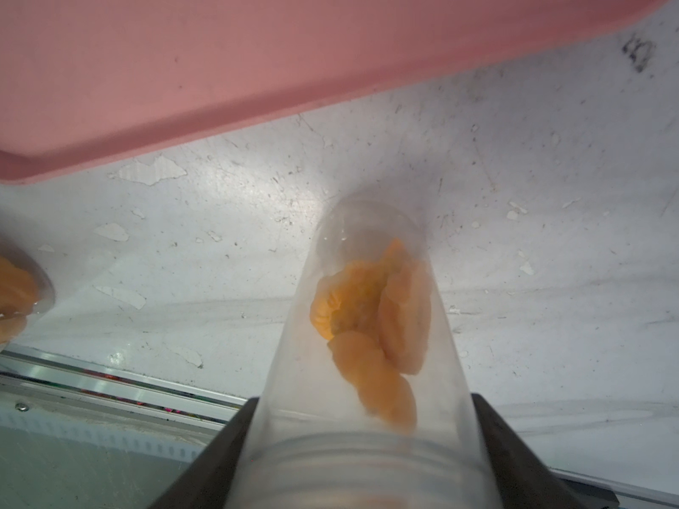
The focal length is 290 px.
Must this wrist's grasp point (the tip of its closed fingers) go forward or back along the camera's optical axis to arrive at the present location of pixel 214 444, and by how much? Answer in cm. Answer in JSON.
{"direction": "back", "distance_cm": 1.9}

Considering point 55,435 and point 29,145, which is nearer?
point 29,145

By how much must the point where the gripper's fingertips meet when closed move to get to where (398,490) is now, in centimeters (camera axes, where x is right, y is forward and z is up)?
(0.4, -3.6, 0.2)

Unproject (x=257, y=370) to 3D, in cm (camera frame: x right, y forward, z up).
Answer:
(-6.1, 22.4, -8.2)

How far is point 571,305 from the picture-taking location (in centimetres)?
16.5

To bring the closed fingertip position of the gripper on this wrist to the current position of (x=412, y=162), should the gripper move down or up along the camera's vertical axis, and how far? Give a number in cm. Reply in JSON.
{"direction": "up", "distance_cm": 8.9}

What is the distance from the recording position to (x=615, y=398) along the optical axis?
207 millimetres

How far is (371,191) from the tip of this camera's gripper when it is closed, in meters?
0.090

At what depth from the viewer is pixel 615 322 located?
6.65 inches

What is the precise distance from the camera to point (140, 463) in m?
0.327

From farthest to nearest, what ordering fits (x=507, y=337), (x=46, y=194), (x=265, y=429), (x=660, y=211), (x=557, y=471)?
(x=557, y=471)
(x=507, y=337)
(x=46, y=194)
(x=660, y=211)
(x=265, y=429)

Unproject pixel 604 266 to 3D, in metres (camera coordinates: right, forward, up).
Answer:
(0.149, 0.149, -0.006)

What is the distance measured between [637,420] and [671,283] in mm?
143

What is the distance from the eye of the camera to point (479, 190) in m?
0.134

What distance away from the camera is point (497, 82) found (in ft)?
0.361

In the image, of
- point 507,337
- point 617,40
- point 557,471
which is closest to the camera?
point 617,40

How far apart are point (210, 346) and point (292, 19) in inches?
7.63

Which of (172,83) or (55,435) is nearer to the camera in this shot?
(172,83)

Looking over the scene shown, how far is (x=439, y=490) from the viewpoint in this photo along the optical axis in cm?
6.3

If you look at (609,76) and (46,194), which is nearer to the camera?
(609,76)

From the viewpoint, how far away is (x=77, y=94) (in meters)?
0.128

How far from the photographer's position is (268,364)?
219mm

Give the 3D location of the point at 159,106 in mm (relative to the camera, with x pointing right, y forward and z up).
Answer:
(-76, 127, 59)

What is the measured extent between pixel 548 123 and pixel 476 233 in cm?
5.5

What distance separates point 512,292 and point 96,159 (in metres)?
0.220

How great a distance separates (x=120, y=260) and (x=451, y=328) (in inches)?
8.15

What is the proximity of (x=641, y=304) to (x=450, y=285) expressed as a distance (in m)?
0.119
